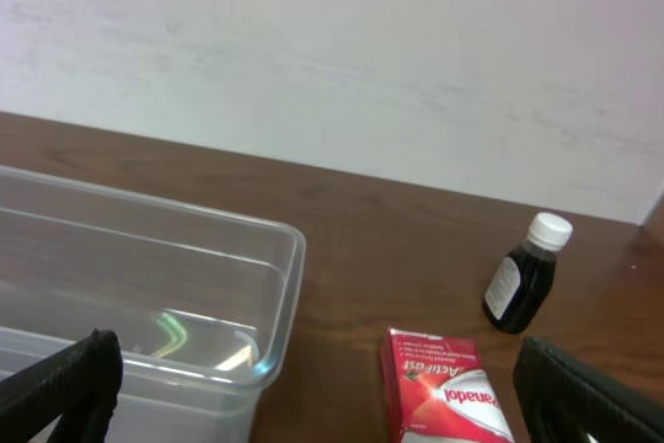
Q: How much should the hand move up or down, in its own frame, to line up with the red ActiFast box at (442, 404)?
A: down: 13.6 cm
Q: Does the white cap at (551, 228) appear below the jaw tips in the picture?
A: no
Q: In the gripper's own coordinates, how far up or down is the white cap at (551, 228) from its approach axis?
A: down: 7.1 cm
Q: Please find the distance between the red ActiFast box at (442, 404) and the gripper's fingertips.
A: about 18.9 cm
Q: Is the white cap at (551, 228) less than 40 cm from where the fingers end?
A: yes
